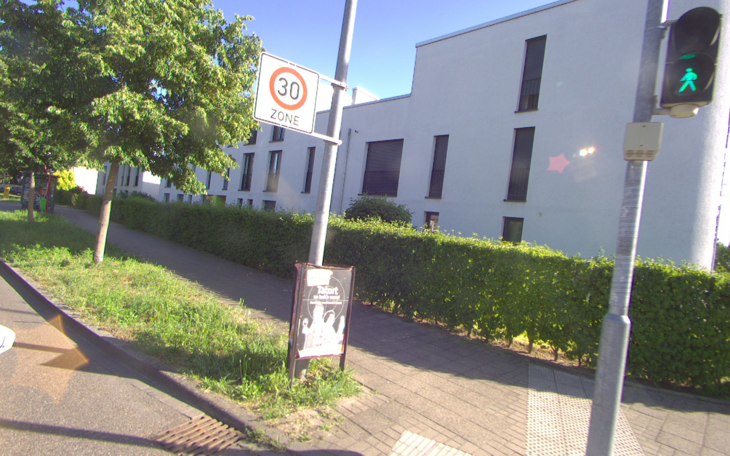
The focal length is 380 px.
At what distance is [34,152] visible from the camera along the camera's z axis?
44.7 ft

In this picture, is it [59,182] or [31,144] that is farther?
[59,182]

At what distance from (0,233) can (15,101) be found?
5.94 meters

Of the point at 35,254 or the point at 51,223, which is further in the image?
the point at 51,223

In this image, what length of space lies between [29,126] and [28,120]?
150 cm

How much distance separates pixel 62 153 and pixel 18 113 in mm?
1783

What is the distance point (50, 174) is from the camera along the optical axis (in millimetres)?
22321

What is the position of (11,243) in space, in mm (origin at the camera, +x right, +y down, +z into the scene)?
(-9294, 131, 9830)

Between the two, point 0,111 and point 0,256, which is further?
point 0,111

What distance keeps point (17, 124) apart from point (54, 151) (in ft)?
4.83

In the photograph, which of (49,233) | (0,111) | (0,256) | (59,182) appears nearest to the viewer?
(0,256)

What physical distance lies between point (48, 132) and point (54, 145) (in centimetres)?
65

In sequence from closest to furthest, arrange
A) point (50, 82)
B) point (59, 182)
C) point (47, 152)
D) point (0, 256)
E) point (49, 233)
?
1. point (50, 82)
2. point (0, 256)
3. point (49, 233)
4. point (47, 152)
5. point (59, 182)

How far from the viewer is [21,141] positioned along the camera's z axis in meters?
13.1

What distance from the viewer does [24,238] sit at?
1032cm

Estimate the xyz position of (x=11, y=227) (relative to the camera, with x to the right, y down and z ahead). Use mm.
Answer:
(-12393, -345, 13094)

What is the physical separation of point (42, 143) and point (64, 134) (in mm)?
875

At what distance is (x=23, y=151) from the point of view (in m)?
13.8

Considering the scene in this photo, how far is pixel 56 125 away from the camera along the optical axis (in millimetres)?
13647

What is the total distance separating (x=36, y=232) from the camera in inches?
462

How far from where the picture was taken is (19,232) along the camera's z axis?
11.7 metres

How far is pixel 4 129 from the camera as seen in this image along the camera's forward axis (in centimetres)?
1393

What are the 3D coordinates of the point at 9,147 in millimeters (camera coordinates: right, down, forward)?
(-12914, -3156, 13572)
